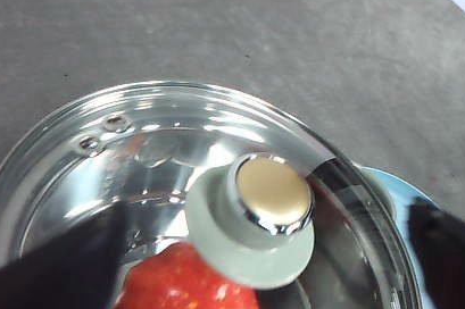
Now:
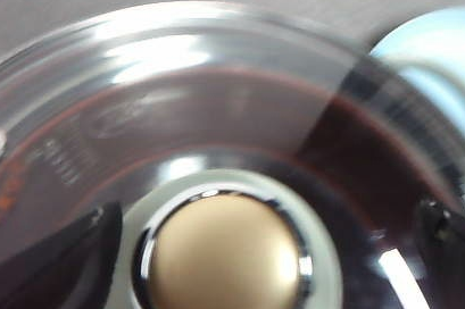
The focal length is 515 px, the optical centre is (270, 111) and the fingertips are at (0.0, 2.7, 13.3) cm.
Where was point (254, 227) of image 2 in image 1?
[289, 176]
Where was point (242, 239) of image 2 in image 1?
[283, 179]
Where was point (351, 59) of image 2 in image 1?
[330, 154]
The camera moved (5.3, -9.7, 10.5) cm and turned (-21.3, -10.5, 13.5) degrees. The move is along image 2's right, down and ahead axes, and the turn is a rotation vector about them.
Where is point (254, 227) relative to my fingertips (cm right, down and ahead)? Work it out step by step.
Match in image 1: (289, 176)
Lens distortion: small
With the camera's turn undone = (289, 176) rotated by (21.3, 10.5, -13.5) degrees = (379, -36)
Parallax in y = -36 - 227 = -263 px
Pixels from centre = -36 - 111 = -147 px
Depth = (focal length * move down - pixels from centre * move ahead) / parallax = (515 * (-9.7) - (-147) * 10.5) / (-263) = (-4995.5 - (-1543.5)) / (-263) = -3452 / (-263) = 13.1 cm
Right of the camera = (x - centre x) * depth / focal length = (254 - 270) * 13.1 / 515 = -0.4 cm
Down from the camera = (y - centre y) * depth / focal length = (227 - 111) * 13.1 / 515 = 3.0 cm
From the fingertips = (right, down, depth) - fingertips = (-0.4, 3.0, 13.1) - (0.0, 2.7, 13.3) = (-0.4, 0.3, -0.2) cm
Is that point where the fingertips would close? yes
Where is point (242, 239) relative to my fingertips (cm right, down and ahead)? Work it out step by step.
Match in image 1: (283, 179)
Lens distortion: small
With the camera's turn undone = (283, 179) rotated by (21.3, 10.5, -13.5) degrees = (374, -32)
Parallax in y = -32 - 239 = -271 px
Pixels from centre = -32 - 111 = -143 px
Depth = (focal length * move down - pixels from centre * move ahead) / parallax = (515 * (-9.7) - (-143) * 10.5) / (-271) = (-4995.5 - (-1501.5)) / (-271) = -3494 / (-271) = 12.9 cm
Right of the camera = (x - centre x) * depth / focal length = (242 - 270) * 12.9 / 515 = -0.7 cm
Down from the camera = (y - centre y) * depth / focal length = (239 - 111) * 12.9 / 515 = 3.2 cm
From the fingertips = (right, down, depth) - fingertips = (-0.7, 3.2, 12.9) - (0.0, 2.7, 13.3) = (-0.7, 0.5, -0.4) cm
Is that point where the fingertips would close? yes
